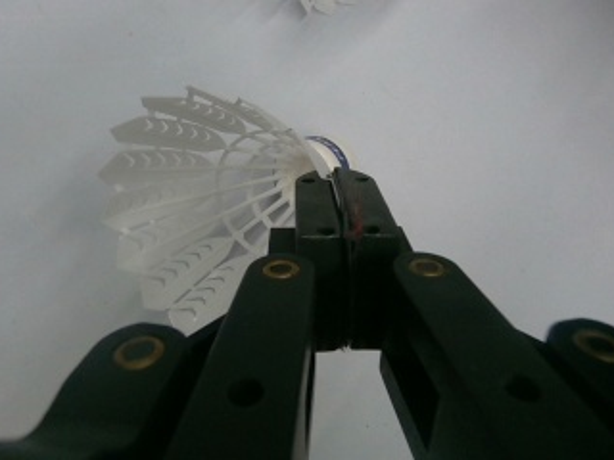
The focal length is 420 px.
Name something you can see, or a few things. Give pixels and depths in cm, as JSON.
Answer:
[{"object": "white shuttlecock", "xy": [190, 206], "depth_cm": 12.7}]

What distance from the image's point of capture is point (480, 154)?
186 mm

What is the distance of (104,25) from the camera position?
0.144 metres

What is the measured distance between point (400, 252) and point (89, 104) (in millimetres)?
116

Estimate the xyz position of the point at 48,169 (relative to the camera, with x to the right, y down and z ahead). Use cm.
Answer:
(-8.3, -2.0, 13.4)

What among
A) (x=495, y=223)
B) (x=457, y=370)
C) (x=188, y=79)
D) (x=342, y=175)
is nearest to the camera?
(x=457, y=370)

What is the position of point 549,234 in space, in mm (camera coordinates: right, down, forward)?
(114, 2, 193)

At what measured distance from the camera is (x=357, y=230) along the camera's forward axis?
0.091 metres

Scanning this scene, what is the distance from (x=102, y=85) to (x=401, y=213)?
0.396 feet

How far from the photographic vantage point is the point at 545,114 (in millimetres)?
201

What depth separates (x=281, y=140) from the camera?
13.9cm

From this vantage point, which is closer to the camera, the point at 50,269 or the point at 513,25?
the point at 50,269

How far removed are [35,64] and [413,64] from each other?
14.5 cm

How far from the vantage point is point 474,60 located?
192mm

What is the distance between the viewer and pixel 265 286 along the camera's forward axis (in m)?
0.074

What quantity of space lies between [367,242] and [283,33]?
0.373ft

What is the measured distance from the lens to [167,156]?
12.8 cm

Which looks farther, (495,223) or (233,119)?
(495,223)
